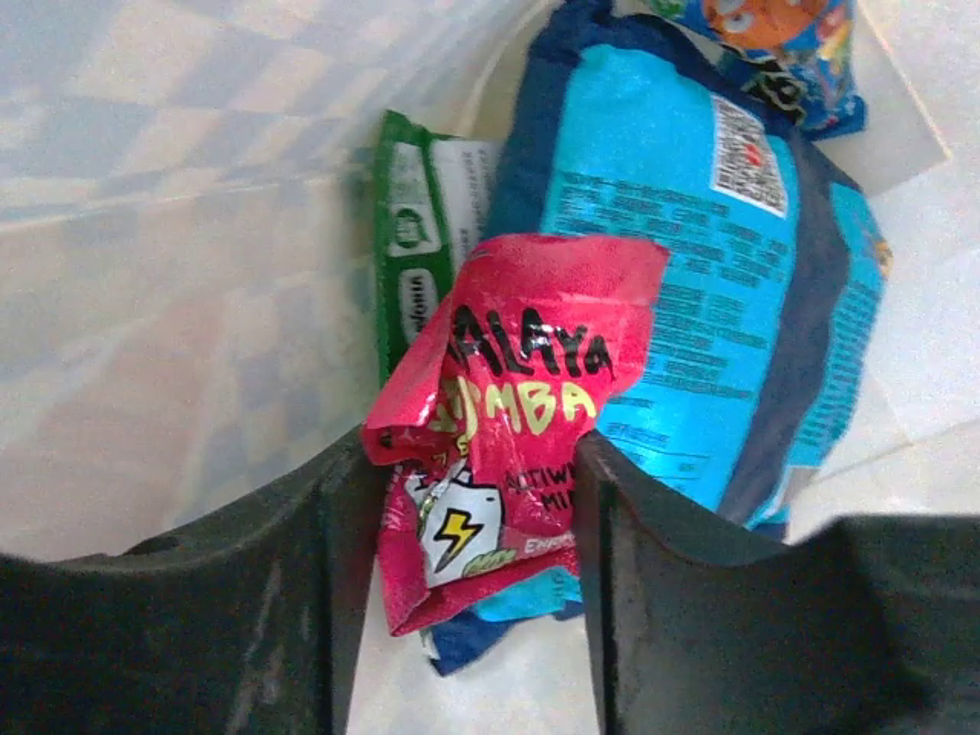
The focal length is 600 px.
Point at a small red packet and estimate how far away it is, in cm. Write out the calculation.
Position in the image: (521, 352)
Endpoints: (429, 625), (557, 237)
Apparent size = sqrt((557 - 429)^2 + (625 - 237)^2) = 409 px
True size: about 8.6 cm
Distance = focal length * true size / apparent size = 600 * 8.6 / 409 = 12.6 cm
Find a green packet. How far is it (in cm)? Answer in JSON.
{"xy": [417, 245], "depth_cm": 17.5}
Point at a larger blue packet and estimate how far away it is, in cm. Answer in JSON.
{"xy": [689, 276], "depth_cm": 16.2}
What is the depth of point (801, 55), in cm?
18.0
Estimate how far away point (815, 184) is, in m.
0.193
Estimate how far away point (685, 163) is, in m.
0.164
